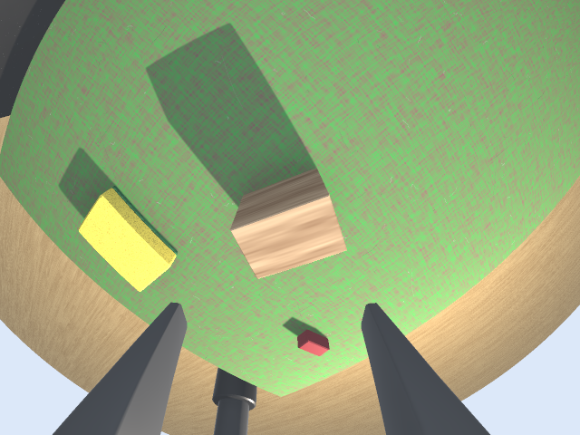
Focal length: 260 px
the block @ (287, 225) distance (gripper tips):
0.084 meters.
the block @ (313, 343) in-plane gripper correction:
Right by 0.044 meters; down by 0.199 meters.
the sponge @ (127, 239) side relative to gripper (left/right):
Left.
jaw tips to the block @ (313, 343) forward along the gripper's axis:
0.139 meters.
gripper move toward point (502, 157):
Right by 0.274 meters; up by 0.061 meters; forward by 0.155 meters.
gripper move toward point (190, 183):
Left by 0.088 meters; up by 0.021 meters; forward by 0.157 meters.
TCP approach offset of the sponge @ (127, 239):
0.127 meters.
